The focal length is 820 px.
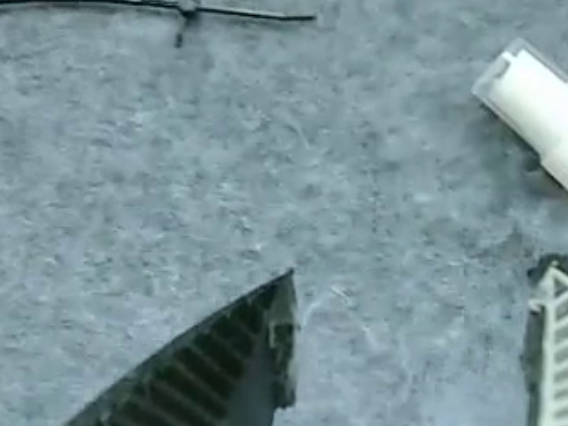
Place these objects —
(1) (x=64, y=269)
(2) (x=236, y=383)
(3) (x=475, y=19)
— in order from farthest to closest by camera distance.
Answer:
1. (1) (x=64, y=269)
2. (3) (x=475, y=19)
3. (2) (x=236, y=383)

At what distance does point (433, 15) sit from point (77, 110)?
0.326 ft

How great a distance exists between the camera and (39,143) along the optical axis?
230 mm

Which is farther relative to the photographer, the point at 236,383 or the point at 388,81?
the point at 388,81

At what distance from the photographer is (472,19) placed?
206mm

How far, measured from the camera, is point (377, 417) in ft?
0.702

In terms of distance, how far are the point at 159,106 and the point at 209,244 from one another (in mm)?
39

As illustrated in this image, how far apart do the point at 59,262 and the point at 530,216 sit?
12.6 cm

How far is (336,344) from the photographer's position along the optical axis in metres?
0.215

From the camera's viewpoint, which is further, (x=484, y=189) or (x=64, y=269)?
(x=64, y=269)

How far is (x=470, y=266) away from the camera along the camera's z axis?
0.681 feet

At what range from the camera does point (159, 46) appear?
223 mm

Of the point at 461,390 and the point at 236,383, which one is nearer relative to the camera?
the point at 236,383

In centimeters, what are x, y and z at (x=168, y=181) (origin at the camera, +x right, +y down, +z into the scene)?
(-3.1, -0.8, 22.3)

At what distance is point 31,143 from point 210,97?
0.172 ft

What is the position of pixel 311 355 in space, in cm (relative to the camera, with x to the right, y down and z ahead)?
(0.7, 3.7, 21.7)

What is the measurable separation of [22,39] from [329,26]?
0.282ft

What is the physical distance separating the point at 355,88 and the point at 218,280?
62 mm

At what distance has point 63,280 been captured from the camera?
229 mm

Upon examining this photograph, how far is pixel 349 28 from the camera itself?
8.35 inches

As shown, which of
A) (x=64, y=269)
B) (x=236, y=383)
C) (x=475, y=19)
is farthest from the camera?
(x=64, y=269)

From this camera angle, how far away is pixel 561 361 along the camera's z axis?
0.356ft

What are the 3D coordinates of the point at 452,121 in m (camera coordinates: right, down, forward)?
(0.043, -0.023, 0.207)
